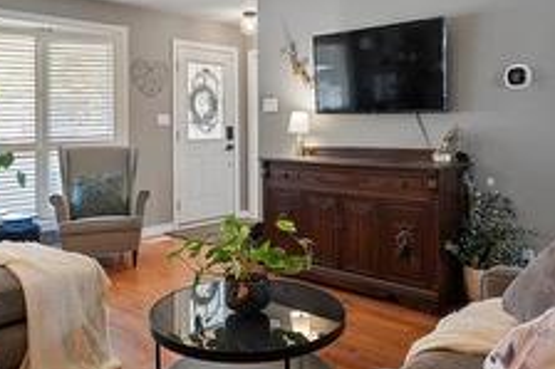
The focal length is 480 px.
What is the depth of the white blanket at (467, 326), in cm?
156.8
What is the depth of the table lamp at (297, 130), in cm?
402.0
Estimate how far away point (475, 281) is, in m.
2.878
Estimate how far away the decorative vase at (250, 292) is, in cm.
191.3
